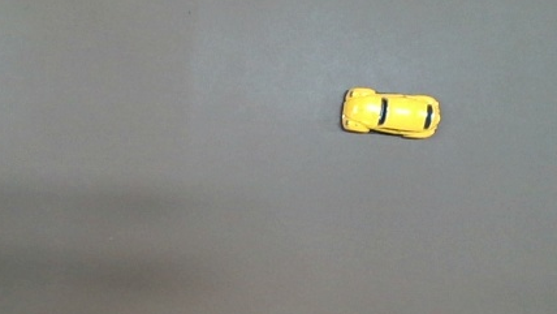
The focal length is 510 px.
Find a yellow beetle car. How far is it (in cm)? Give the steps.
Location: (400, 115)
Opposite edges: (343, 108), (439, 118)
Size in the image = sqrt((439 - 343)^2 + (118 - 108)^2) = 97 px
Physical size ≈ 9.9 cm
Depth = focal length * physical size / size in the image = 510 * 9.9 / 97 = 52.1 cm
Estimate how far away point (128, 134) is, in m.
0.59
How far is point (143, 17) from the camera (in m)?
0.56
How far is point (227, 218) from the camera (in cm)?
59.8
